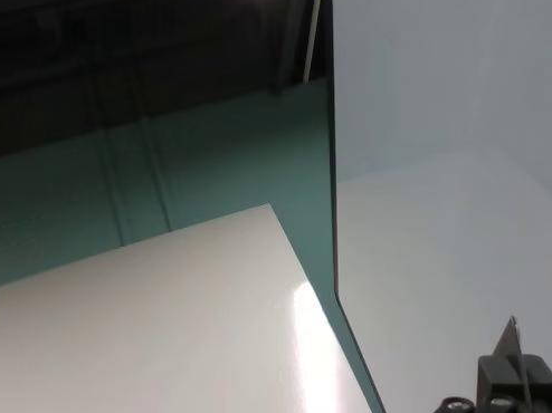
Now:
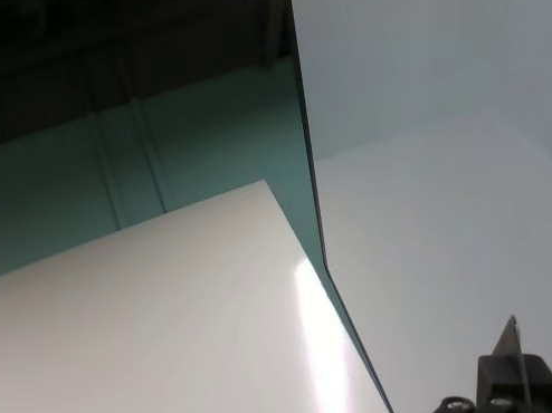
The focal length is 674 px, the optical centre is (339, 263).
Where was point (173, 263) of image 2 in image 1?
[177, 281]
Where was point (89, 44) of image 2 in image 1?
[103, 61]
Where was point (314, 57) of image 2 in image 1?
[362, 99]
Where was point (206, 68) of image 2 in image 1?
[216, 92]
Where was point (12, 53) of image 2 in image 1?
[26, 65]
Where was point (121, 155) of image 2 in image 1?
[128, 172]
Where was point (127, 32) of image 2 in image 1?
[141, 53]
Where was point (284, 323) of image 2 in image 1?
[285, 346]
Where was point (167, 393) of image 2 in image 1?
[165, 410]
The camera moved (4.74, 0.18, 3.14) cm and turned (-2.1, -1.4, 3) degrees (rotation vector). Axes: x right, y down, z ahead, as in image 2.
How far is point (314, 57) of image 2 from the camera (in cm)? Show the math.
Same point in image 1: (362, 99)
Lens distortion: small
Corrected for the turn = (362, 99) rotated by (2.1, 1.4, -3) degrees = (369, 71)
Disparity in x = 369 - 314 = 55 px
Pixels from centre = 369 - 339 = 30 px
Depth = (focal length · move right - pixels from centre · move ahead) / disparity = (674 · 4.74 - 30 · 3.14) / 55 = (3194.76 - 94.2) / 55 = 3100.56 / 55 = 56.4 cm
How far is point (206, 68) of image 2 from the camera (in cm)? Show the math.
Same point in image 1: (216, 92)
Lens distortion: small
Corrected for the turn = (216, 92) rotated by (2.1, 1.4, -3) degrees = (222, 73)
Disparity in x = 222 - 206 = 16 px
Pixels from centre = 222 - 339 = -117 px
Depth = (focal length · move right - pixels from centre · move ahead) / disparity = (674 · 4.74 - (-117) · 3.14) / 16 = (3194.76 - (-367.38)) / 16 = 3562.14 / 16 = 222.6 cm
